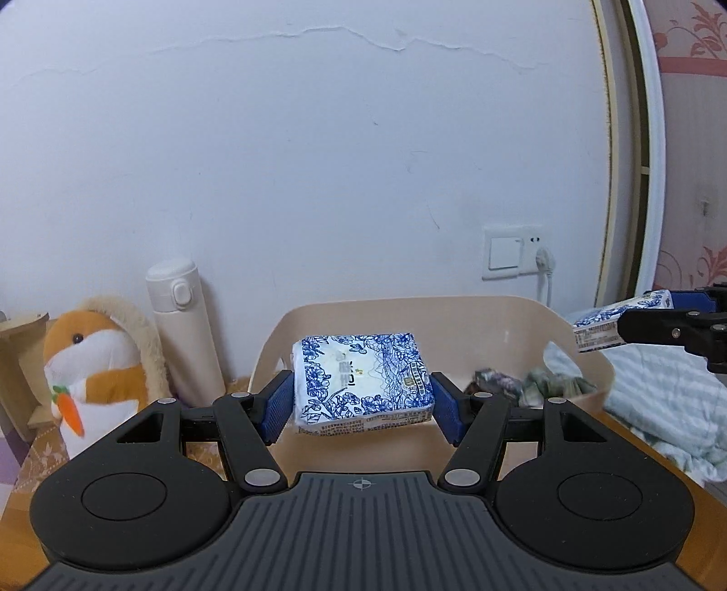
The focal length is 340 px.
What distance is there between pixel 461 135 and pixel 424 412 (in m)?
0.458

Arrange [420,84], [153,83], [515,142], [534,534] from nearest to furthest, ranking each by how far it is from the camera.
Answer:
1. [534,534]
2. [153,83]
3. [420,84]
4. [515,142]

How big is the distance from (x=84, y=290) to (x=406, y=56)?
22.02 inches

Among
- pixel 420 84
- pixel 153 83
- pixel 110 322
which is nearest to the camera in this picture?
pixel 110 322

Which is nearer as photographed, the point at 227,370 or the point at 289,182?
the point at 289,182

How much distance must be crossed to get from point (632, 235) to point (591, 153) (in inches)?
10.26

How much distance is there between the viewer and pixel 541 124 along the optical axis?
0.493 m

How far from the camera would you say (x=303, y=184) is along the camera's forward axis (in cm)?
41.5

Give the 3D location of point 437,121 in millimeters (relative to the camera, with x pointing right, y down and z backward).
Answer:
(105, -260, -438)

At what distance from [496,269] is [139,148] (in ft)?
1.883

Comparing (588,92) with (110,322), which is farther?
(588,92)

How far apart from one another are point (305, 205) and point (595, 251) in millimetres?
636

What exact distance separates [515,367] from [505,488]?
0.392 m

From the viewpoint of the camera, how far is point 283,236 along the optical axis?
0.429 meters

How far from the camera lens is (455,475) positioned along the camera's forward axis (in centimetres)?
6.2

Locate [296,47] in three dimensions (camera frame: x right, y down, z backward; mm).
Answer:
(-90, -328, -345)

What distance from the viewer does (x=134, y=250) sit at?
0.367m

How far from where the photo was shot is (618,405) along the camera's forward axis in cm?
36.1

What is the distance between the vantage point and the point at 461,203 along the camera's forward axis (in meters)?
0.495

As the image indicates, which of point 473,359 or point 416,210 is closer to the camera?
point 473,359

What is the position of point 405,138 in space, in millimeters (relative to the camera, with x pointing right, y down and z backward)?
(56, -225, -435)

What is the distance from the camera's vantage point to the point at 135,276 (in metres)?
0.377

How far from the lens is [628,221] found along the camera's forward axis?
64.4cm
